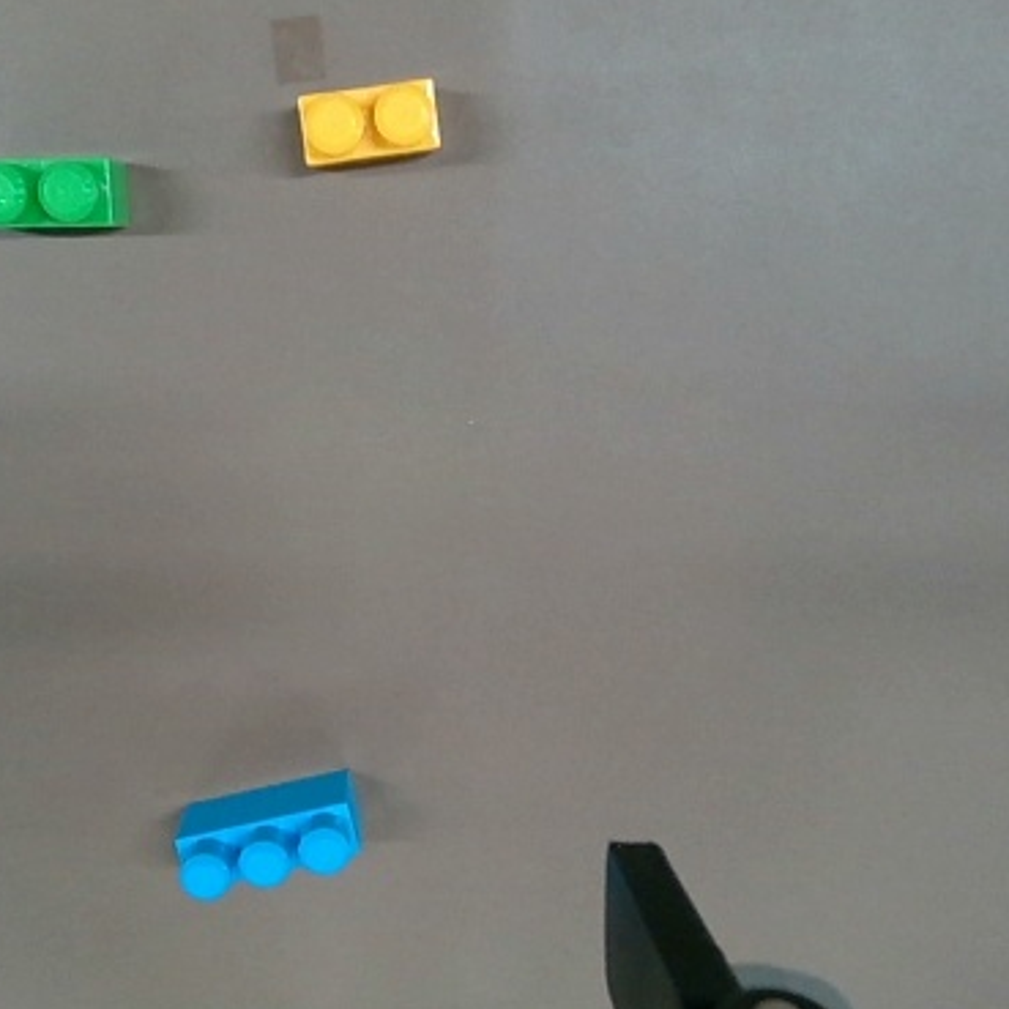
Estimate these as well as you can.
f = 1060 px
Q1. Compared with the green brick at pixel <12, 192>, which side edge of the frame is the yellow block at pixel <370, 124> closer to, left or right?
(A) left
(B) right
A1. B

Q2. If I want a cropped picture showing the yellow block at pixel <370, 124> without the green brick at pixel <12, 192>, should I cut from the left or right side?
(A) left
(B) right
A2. A

